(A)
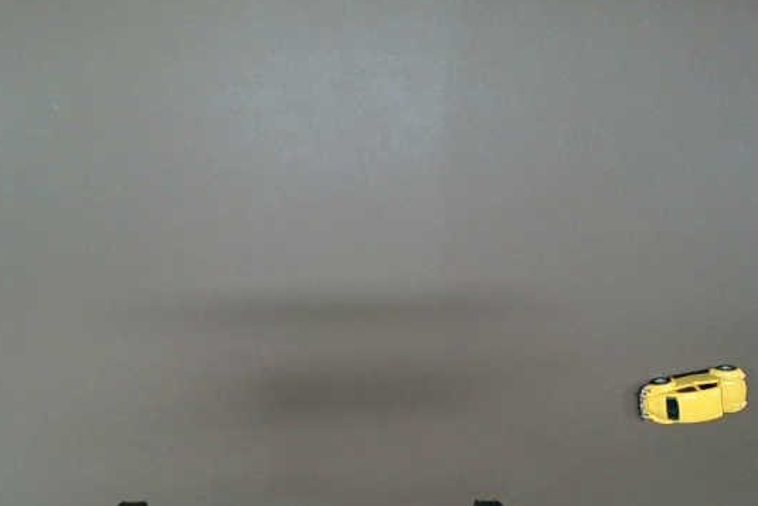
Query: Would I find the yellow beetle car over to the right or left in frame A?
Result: right
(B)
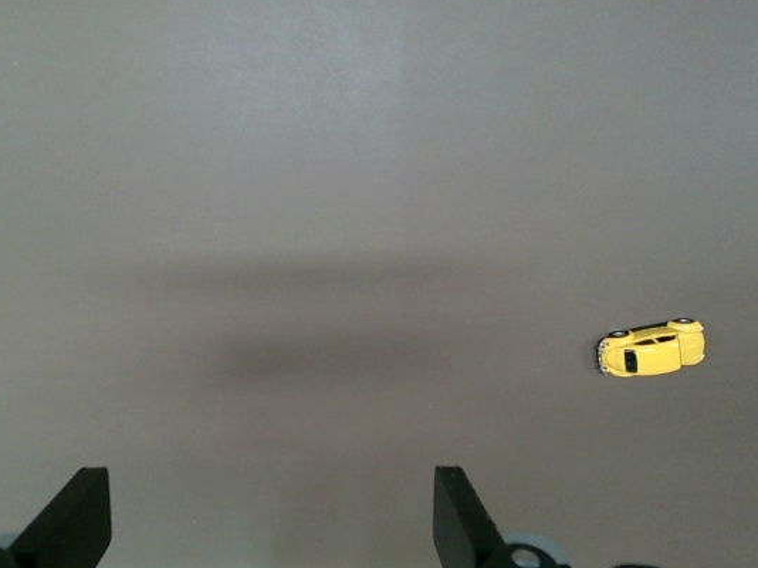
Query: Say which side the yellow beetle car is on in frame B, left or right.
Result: right
